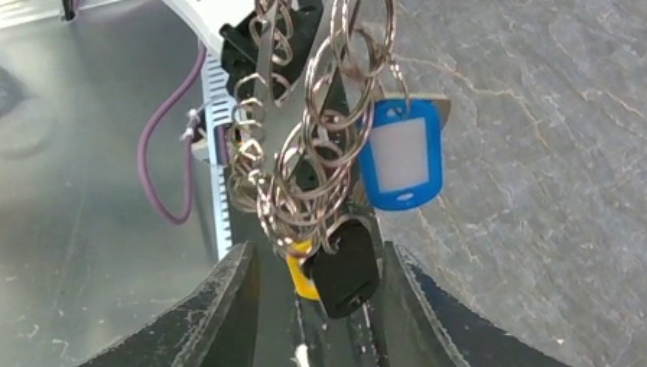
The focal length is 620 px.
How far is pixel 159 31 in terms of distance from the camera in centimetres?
77.8

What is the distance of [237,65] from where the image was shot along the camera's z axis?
1.831ft

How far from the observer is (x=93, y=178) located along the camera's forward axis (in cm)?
67.4

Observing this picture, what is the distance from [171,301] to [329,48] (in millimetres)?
500

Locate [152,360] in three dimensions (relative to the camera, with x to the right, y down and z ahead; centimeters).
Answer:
(-2.2, 2.3, 8.1)

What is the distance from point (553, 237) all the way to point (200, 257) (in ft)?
1.10

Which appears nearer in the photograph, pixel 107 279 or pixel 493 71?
pixel 107 279

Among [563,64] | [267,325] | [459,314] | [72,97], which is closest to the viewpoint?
[459,314]

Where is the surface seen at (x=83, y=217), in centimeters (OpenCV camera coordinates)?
(-25.0, 3.5, 64.8)

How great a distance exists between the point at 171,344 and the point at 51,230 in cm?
61.6

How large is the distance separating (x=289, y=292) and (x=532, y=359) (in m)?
0.50

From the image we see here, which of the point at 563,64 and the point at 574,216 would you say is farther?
the point at 563,64

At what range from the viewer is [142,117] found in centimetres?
70.8

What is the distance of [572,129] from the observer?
626 millimetres

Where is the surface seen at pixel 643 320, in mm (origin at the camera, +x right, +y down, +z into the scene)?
(270, 115, 519)

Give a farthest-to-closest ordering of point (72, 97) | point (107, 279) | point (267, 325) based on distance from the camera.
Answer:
point (72, 97)
point (107, 279)
point (267, 325)

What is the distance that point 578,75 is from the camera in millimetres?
659

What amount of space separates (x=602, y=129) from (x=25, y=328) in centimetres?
59.6

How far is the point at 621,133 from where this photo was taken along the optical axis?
0.61m

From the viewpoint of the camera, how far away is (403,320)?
0.10m

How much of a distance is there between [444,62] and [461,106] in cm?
6.4

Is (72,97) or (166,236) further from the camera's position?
(72,97)

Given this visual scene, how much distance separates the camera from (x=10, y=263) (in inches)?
24.84
